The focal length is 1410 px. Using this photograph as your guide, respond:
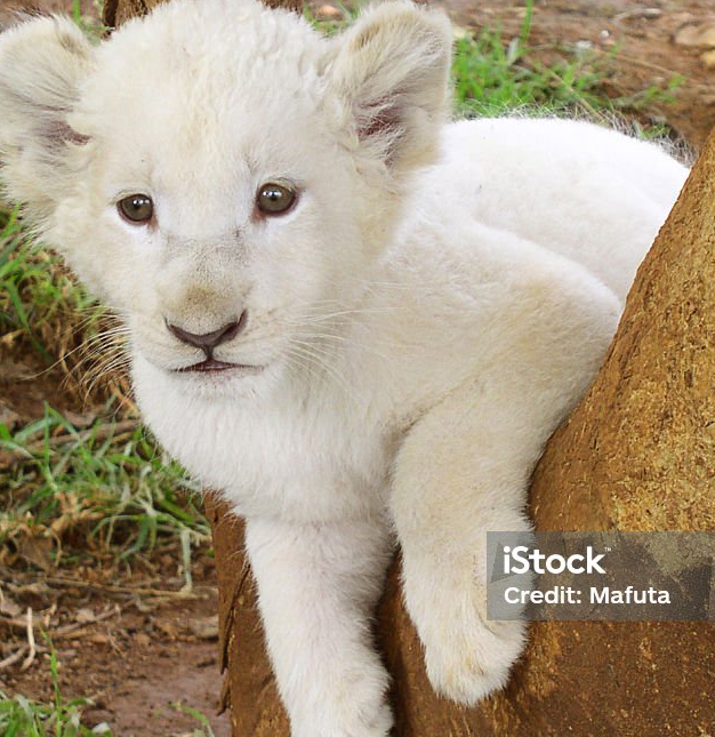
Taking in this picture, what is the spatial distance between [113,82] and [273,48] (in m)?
0.31

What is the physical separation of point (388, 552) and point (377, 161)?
90 cm

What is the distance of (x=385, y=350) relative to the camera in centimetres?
280

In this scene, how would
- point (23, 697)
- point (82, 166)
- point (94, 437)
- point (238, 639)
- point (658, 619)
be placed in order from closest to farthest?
1. point (658, 619)
2. point (82, 166)
3. point (238, 639)
4. point (23, 697)
5. point (94, 437)

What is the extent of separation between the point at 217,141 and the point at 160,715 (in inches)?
99.6

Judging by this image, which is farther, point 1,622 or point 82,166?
point 1,622

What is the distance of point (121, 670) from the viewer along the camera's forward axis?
4686mm

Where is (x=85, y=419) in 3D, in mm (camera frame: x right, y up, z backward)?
(-1060, -200, -5497)

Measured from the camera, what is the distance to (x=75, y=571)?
5022mm

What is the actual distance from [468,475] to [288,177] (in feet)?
2.10

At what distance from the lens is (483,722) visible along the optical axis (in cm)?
259

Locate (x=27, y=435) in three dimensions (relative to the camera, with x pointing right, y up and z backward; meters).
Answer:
(-1.23, -0.25, -5.28)

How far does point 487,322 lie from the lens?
2785 millimetres

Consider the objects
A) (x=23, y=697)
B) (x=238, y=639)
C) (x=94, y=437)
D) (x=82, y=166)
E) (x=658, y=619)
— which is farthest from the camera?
(x=94, y=437)

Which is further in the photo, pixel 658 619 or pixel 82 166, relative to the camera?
pixel 82 166

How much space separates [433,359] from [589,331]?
31 centimetres

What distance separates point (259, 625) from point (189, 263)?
4.37 feet

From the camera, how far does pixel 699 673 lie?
226cm

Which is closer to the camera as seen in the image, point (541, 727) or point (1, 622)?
point (541, 727)

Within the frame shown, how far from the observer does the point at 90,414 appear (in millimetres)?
5524

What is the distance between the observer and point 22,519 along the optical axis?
5.07 metres

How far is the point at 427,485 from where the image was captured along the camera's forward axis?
264 centimetres

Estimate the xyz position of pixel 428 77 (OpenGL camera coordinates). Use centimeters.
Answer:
(14, 56, -272)
